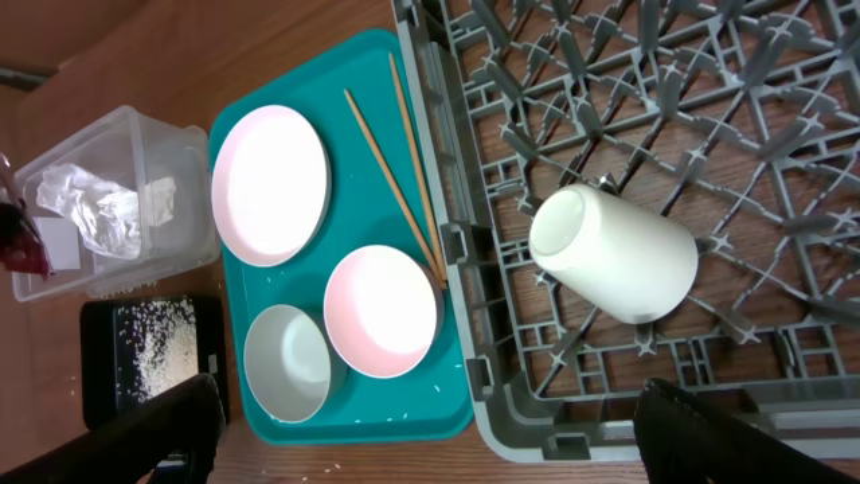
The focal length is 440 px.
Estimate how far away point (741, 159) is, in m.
0.308
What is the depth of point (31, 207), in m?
0.630
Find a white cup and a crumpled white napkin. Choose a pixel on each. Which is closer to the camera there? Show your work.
White cup: pixel (612, 256), depth ≈ 25.0 cm
Crumpled white napkin: pixel (88, 209), depth ≈ 58.9 cm
Comparison: 25.0 < 58.9
Answer: white cup
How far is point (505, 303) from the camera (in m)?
0.371
